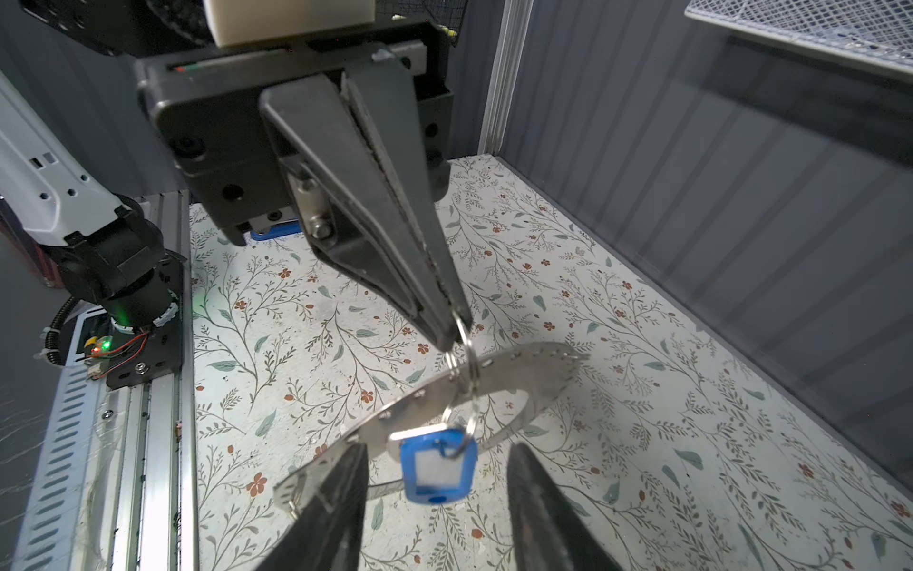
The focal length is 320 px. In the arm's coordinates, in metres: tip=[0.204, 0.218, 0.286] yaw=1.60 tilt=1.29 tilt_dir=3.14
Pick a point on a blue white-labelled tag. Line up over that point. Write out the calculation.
Blue white-labelled tag: pixel (438, 469)
Where the gripper would land: (436, 460)
Error right in the picture ≈ 0.000 m
Error up in the picture ≈ -0.003 m
Picture right, in the arm's axes = (cos(yaw), sin(yaw)) = (cos(1.60), sin(1.60)) = (-0.029, 1.000)
Picture up, in the arm's axes = (-sin(yaw), cos(yaw)) = (-1.000, -0.029)
Move = error right × picture right + error up × picture up = 0.000 × (-0.029, 1.000) + (-0.003) × (-1.000, -0.029) = (0.003, 0.000) m
Target = tip + move = (0.204, 0.218) + (0.003, 0.000) = (0.207, 0.218) m
Length of the move = √(0.003² + 0.000²) = 0.003 m
Lined up to begin with (within 0.02 m)? 0.003 < 0.02, so yes
